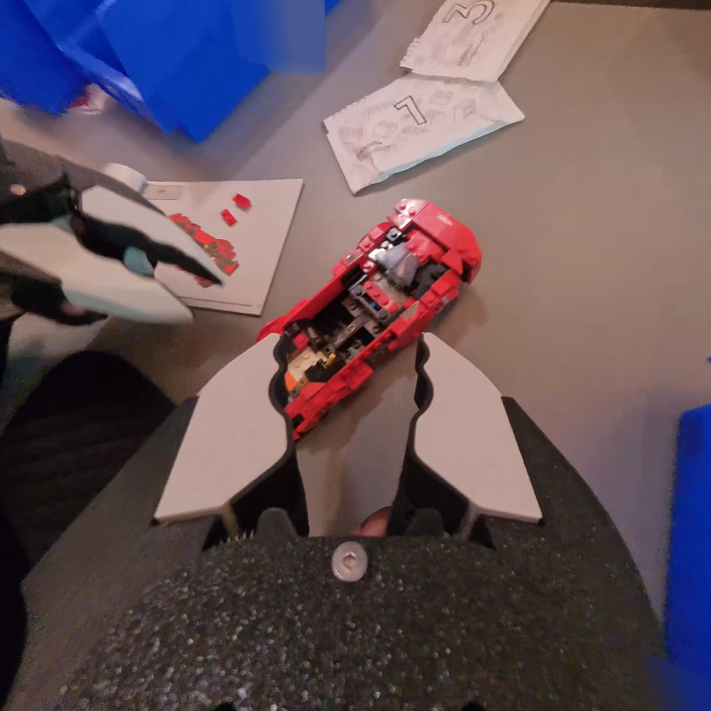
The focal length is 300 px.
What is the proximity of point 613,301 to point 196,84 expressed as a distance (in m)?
0.375

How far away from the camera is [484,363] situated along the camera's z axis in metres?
0.178

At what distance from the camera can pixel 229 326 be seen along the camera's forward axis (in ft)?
0.759

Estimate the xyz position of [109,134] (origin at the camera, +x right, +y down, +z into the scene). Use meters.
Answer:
(-0.289, -0.259, 0.350)

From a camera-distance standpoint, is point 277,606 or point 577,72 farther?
point 577,72

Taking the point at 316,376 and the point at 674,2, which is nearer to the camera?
the point at 316,376

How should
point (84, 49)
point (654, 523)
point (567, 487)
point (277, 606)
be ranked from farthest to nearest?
point (84, 49) → point (654, 523) → point (567, 487) → point (277, 606)

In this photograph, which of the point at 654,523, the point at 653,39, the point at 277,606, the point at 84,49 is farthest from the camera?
the point at 84,49

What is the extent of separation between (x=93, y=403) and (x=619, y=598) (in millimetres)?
291

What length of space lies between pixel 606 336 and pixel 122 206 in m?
0.294

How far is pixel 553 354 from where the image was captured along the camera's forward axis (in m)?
0.171

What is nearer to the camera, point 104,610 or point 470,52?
point 104,610

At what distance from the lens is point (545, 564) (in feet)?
0.173

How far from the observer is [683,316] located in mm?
161

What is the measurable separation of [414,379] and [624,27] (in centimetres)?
30.8

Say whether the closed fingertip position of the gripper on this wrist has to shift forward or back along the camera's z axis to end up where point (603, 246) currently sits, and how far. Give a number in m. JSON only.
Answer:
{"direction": "forward", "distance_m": 0.037}

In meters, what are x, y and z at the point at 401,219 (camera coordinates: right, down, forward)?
(0.028, -0.084, 0.184)

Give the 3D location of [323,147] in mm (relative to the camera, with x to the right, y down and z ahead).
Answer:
(-29, -183, 262)

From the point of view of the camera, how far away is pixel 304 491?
182mm

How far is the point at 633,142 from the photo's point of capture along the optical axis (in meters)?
0.195

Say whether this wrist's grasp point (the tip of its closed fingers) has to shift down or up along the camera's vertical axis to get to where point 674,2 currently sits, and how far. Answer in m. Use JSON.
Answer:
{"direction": "up", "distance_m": 0.249}

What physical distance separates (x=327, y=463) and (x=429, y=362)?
11.1 centimetres

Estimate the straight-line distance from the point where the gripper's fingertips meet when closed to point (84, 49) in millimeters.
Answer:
486

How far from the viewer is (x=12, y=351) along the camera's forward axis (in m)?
0.283

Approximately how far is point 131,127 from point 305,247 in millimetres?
301

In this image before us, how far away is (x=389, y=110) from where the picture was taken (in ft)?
0.819

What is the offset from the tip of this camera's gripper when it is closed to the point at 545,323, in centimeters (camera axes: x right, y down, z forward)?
(11.4, -1.0, 3.3)
